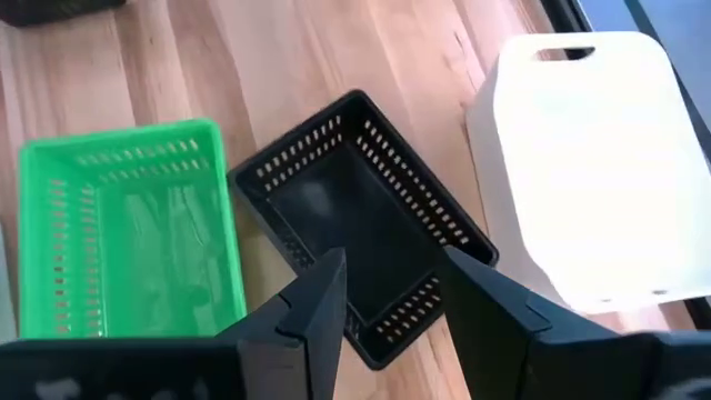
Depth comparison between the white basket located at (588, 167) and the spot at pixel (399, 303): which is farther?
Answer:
the white basket located at (588, 167)
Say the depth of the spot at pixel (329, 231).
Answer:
29.0cm
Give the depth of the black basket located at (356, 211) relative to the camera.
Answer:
29.7cm
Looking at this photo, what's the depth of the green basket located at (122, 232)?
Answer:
26.8cm
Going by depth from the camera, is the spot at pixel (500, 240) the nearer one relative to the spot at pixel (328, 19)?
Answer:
yes
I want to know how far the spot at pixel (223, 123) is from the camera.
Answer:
30.2cm
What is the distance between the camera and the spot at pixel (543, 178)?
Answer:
32.8cm
